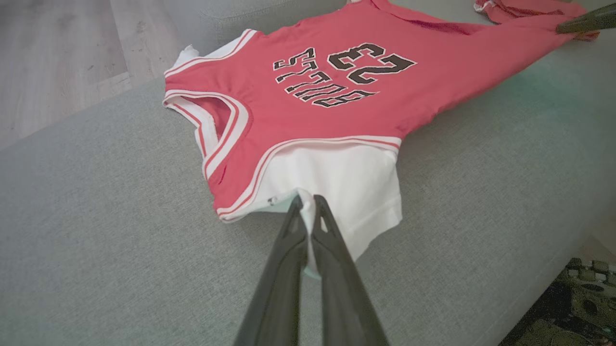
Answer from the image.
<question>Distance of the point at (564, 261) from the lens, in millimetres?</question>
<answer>208 millimetres</answer>
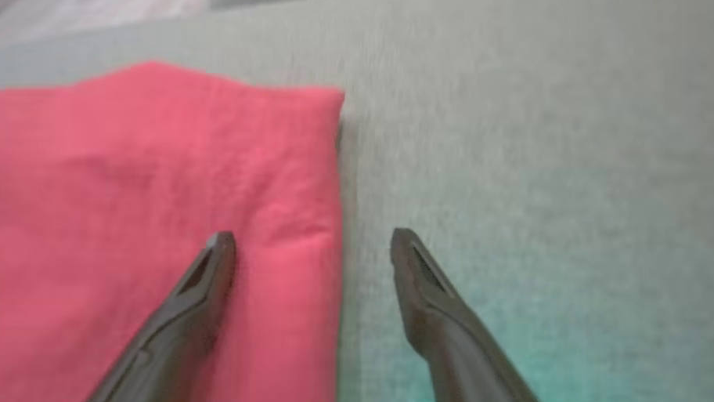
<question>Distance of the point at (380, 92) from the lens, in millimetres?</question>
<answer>168 millimetres</answer>
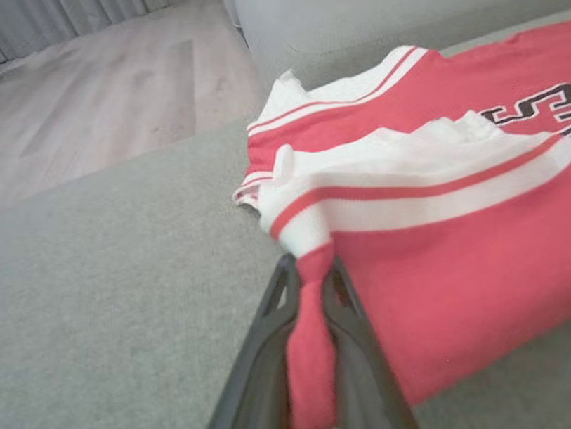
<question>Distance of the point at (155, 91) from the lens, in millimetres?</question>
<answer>1577 millimetres</answer>
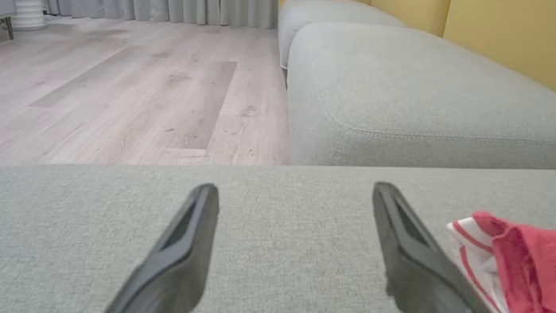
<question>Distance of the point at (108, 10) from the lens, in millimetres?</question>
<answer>3488 millimetres</answer>
